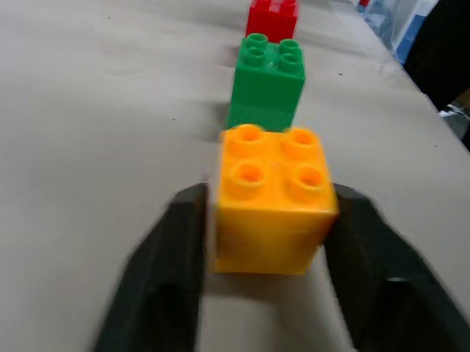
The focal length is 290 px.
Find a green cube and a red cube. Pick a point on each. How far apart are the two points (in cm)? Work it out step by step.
Green cube: at (269, 72), depth ≈ 12.1 cm
Red cube: at (272, 17), depth ≈ 18.4 cm
Gap across the image ≈ 5.9 cm
Depth gap = 18.4 - 12.1 = 6.3 cm
Total distance = √(gap across the image² + depth gap²) = √(5.9² + 6.3²) = 8.6 cm
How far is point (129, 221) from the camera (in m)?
0.10
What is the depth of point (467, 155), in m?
0.17
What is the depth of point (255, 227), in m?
0.08
